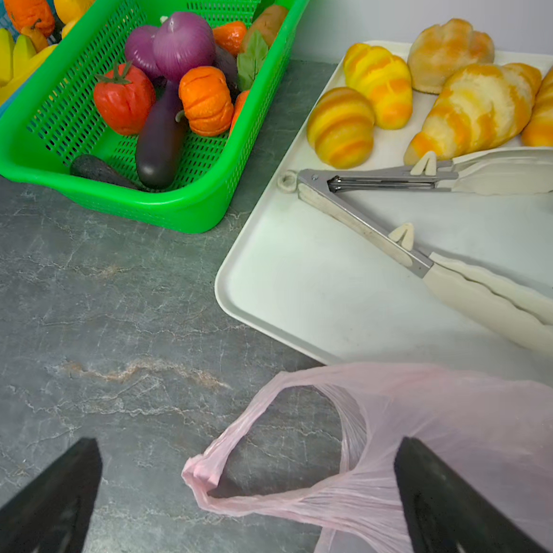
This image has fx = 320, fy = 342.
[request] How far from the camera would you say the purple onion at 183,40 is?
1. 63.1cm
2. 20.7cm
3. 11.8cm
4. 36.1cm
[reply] 4
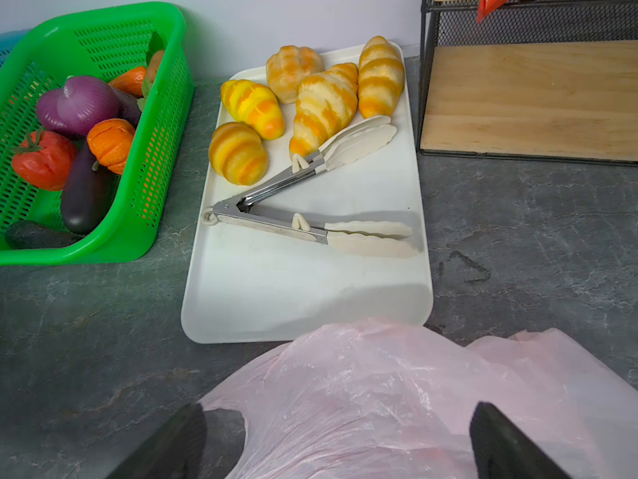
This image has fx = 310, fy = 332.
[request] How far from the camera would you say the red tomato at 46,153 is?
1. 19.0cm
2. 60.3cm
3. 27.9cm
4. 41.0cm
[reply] 4
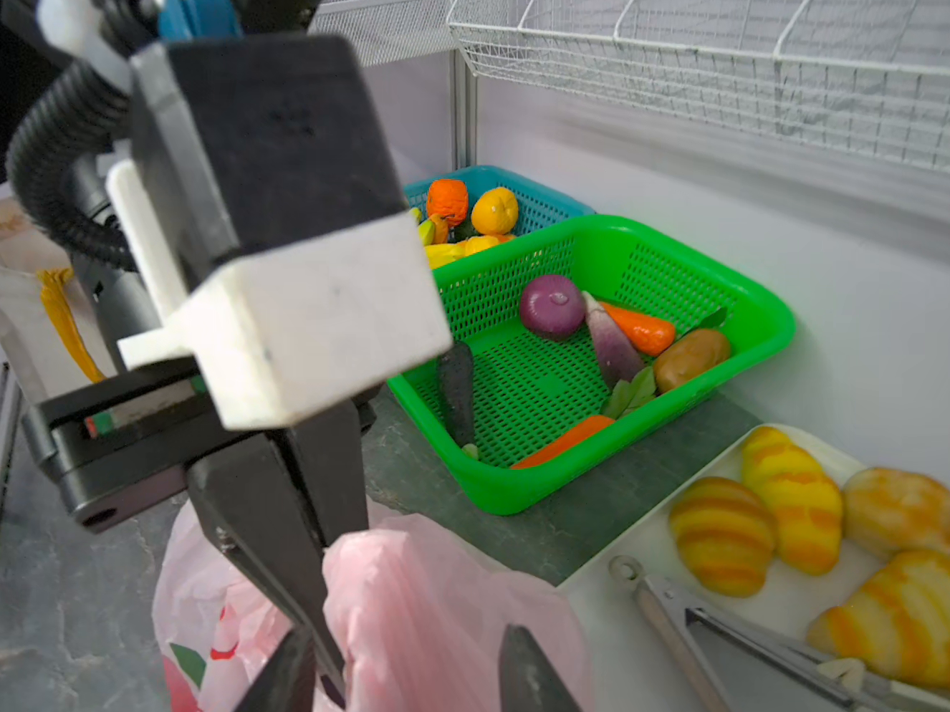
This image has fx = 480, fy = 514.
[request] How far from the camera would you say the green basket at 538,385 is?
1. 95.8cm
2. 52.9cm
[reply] 2
